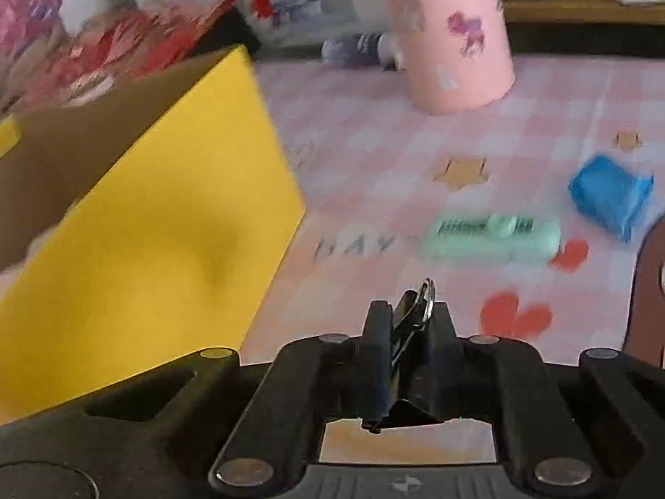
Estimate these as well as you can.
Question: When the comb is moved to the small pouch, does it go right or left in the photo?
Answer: right

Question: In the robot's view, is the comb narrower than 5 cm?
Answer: Yes

